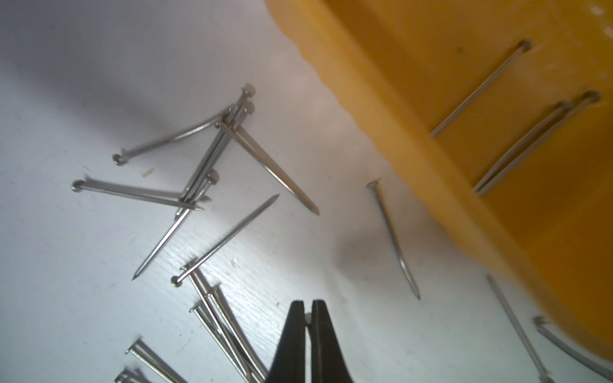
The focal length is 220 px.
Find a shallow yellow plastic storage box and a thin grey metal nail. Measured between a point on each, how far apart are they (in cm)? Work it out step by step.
Shallow yellow plastic storage box: pixel (401, 57), depth ~ 12.2 cm
Thin grey metal nail: pixel (373, 185), depth ~ 12.8 cm
Gap in the image plane ~ 6.9 cm
Depth gap = 12.8 - 12.2 = 0.6 cm
Distance = sqrt(gap in the image plane**2 + depth gap**2) = sqrt(6.9**2 + 0.6**2) = 6.9 cm
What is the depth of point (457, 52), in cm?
12.3
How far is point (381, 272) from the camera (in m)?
0.13
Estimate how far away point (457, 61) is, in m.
0.12
